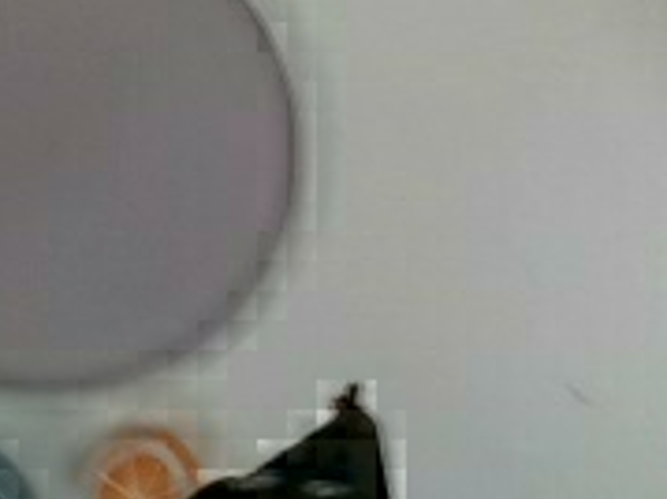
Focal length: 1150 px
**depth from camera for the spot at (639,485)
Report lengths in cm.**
53.6 cm

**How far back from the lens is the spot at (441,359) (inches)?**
20.9 in

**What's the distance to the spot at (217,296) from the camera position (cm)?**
52.6 cm

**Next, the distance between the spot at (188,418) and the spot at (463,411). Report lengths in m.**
0.127 m

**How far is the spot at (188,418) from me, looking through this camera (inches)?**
20.9 in

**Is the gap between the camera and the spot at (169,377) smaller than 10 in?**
no

